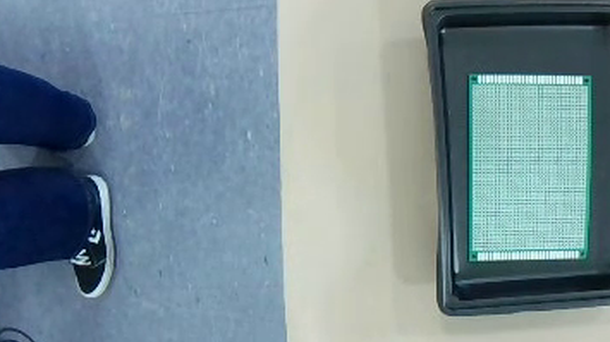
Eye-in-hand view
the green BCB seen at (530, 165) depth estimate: 0.383 m
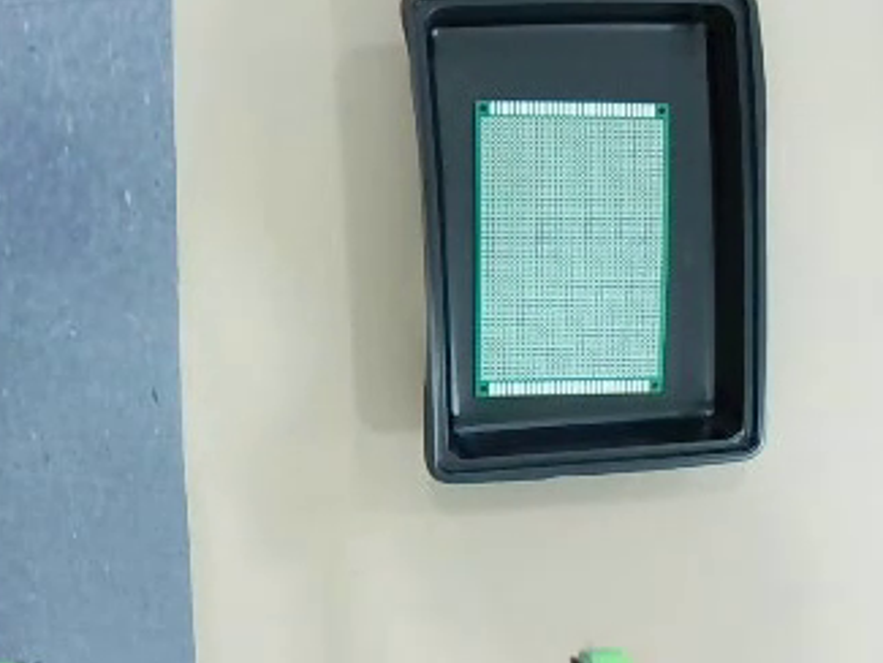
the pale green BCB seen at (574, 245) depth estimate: 0.383 m
